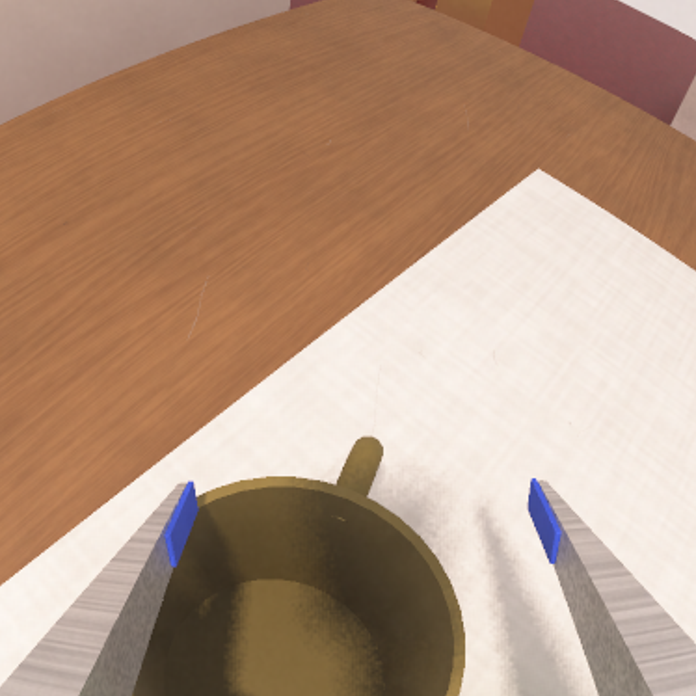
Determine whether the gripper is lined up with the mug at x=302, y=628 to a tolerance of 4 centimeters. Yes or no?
no
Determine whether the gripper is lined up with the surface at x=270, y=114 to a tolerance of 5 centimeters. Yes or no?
no
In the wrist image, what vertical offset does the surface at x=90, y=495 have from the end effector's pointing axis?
Offset is 5.5 centimeters down.
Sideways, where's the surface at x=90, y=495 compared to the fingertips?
Roughly 11.1 centimeters to the left for the surface at x=90, y=495.
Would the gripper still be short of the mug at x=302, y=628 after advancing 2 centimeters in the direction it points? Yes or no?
yes
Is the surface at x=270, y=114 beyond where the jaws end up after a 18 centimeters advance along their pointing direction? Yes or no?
yes
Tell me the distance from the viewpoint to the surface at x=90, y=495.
About 22.8 centimeters from the camera.
